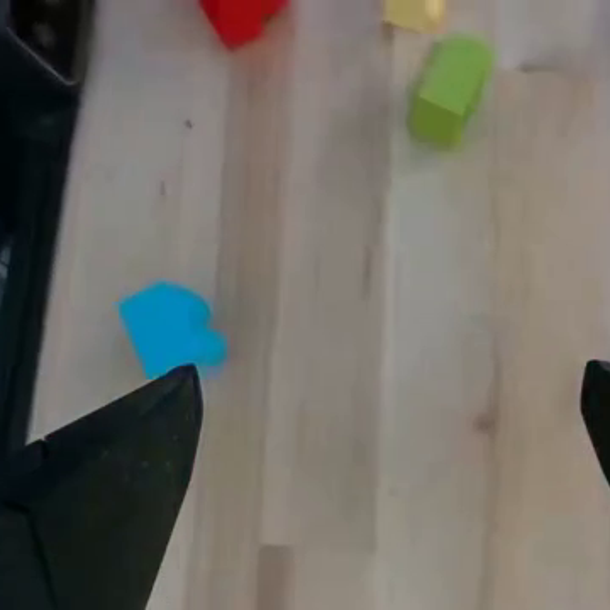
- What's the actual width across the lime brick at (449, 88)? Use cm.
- Roughly 2.5 centimetres.
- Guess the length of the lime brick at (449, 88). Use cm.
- Roughly 4.4 centimetres.
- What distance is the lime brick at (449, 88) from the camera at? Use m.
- Roughly 0.209 metres.
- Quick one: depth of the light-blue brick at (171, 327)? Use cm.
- Roughly 19.7 centimetres.
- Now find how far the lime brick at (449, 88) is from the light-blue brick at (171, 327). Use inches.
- Roughly 5.4 inches.
